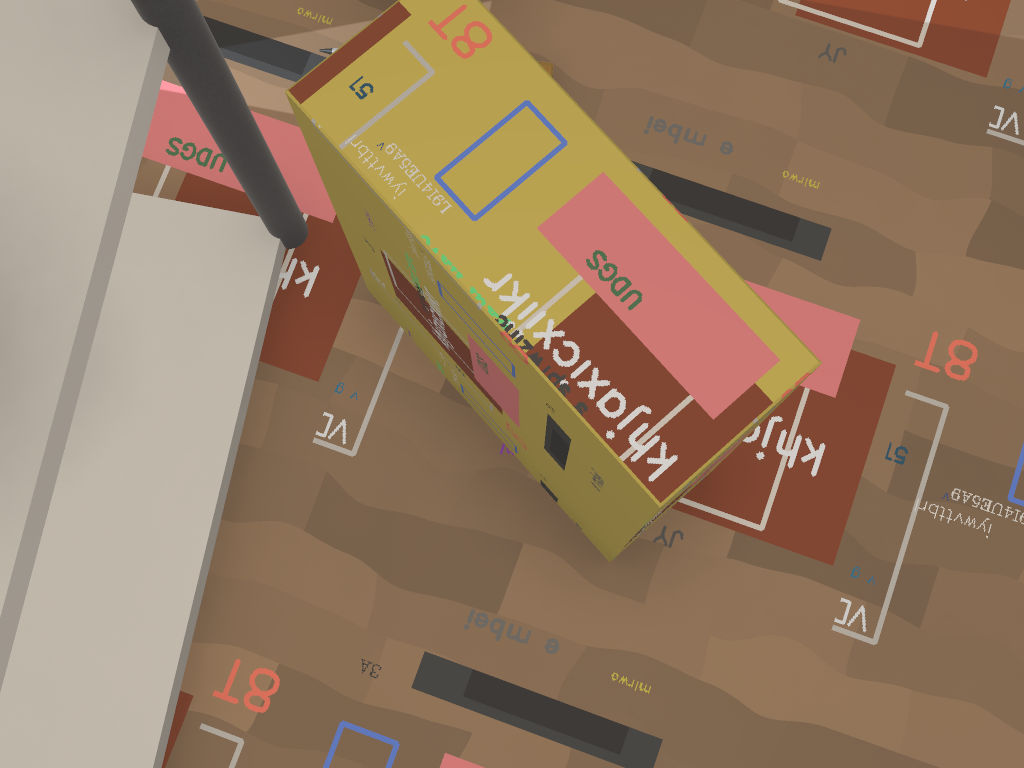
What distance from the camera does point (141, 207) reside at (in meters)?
0.59

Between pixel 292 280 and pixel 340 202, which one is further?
pixel 292 280

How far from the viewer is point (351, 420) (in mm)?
586

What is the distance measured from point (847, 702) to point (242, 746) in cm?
24.9

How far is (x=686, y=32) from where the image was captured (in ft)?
2.03

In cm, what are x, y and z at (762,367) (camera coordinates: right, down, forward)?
(6.8, -0.4, 36.9)

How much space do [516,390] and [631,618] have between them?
174 millimetres

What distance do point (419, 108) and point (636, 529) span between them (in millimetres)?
147

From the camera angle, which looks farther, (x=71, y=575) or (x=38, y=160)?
(x=71, y=575)

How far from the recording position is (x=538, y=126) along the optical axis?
38.3 cm

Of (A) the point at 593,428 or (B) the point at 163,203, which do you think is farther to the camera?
(B) the point at 163,203

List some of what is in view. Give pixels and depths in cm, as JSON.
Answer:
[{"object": "box", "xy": [540, 266], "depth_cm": 37.5}]

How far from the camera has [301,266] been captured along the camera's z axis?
60.0cm

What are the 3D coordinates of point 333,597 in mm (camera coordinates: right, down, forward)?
(-75, 89, 571)

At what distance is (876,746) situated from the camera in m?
0.56

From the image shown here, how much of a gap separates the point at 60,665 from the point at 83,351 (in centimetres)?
22.0

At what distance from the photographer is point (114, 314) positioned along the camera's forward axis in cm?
58.1

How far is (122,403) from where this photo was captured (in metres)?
0.57
